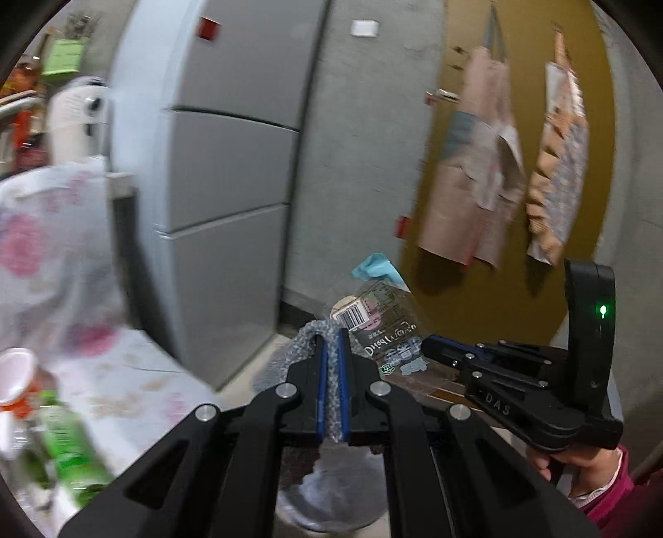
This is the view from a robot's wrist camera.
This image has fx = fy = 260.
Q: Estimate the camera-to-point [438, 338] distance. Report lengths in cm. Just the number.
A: 18.8
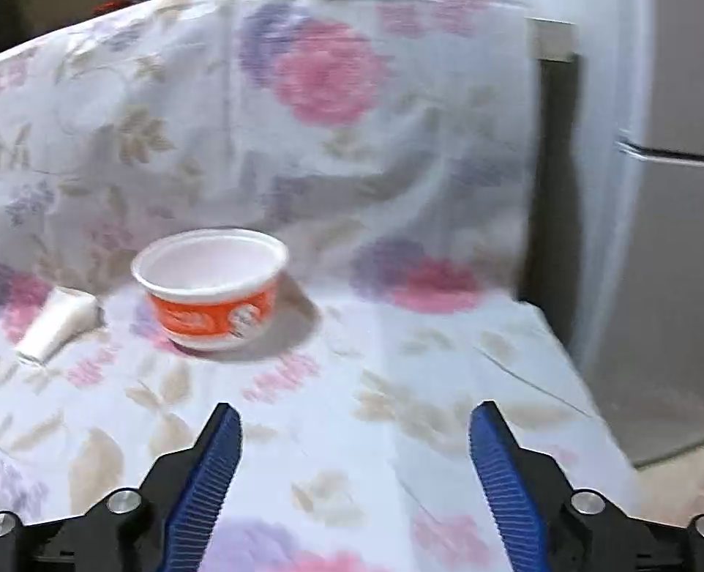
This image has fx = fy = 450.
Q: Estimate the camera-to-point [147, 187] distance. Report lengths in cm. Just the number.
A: 43.4
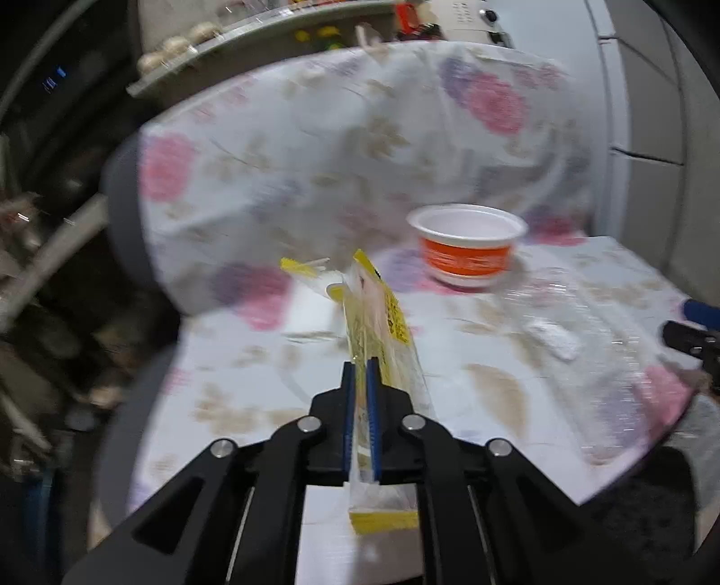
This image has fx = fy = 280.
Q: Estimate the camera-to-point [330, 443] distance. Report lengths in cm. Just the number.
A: 7.3
